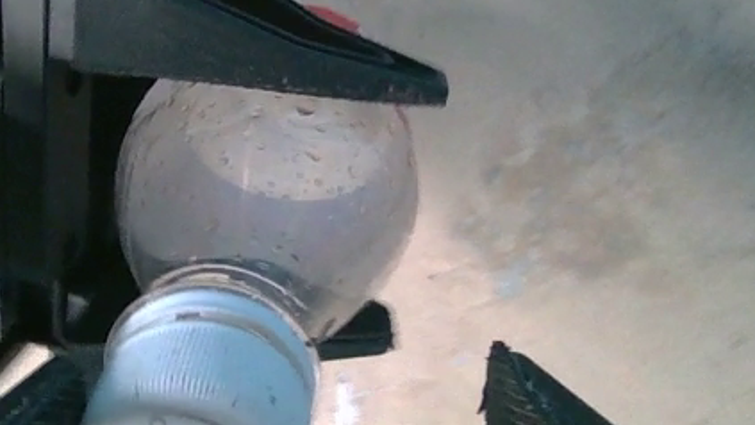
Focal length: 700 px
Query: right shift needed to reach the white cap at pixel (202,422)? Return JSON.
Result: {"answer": false}
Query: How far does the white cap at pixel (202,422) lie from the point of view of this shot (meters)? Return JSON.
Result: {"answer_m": 0.088}
